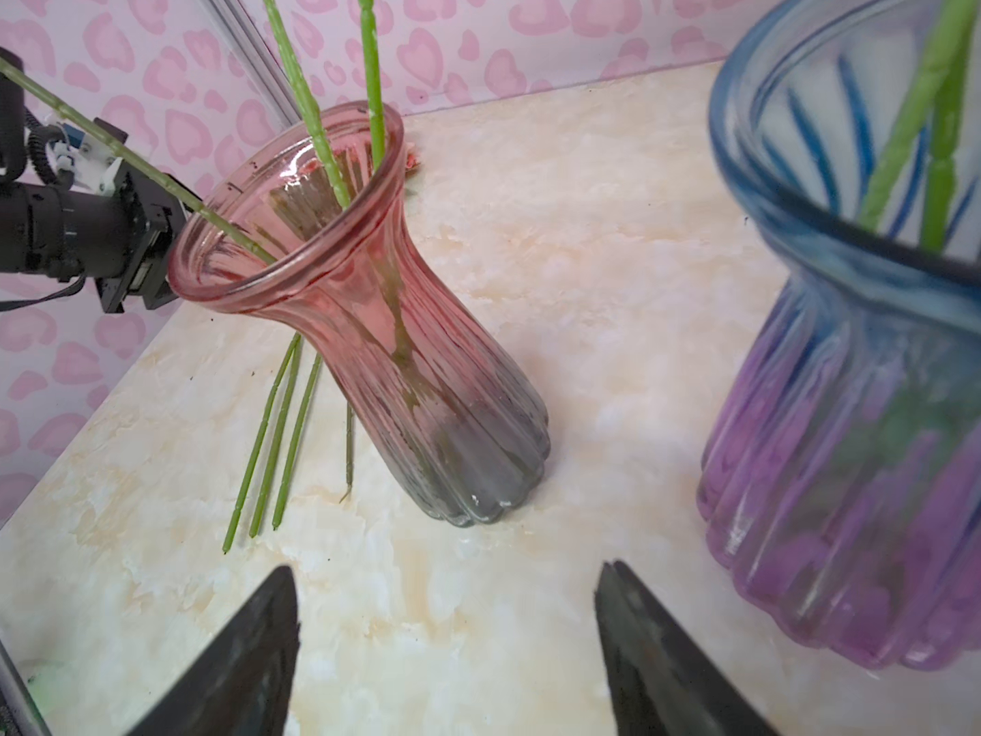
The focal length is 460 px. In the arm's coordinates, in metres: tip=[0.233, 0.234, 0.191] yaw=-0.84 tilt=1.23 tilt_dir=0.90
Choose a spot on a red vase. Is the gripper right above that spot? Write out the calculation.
Red vase: pixel (451, 413)
Spot straight below the gripper: (599, 687)
Gap right in the picture ≈ -0.031 m
Gap up in the picture ≈ 0.094 m
Picture right, in the arm's axes = (cos(yaw), sin(yaw)) = (cos(-0.84), sin(-0.84)) = (0.667, -0.745)
Picture up, in the arm's axes = (-sin(yaw), cos(yaw)) = (0.745, 0.667)
Move = gap right × picture right + gap up × picture up = -0.031 × (0.667, -0.745) + 0.094 × (0.745, 0.667) = (0.049, 0.086) m
New position = tip + move = (0.233, 0.234) + (0.049, 0.086) = (0.282, 0.320) m
Distance to move = √(0.049² + 0.086²) = 0.099 m
Lined up (within 0.02 m)? 0.099 ≥ 0.02, so no
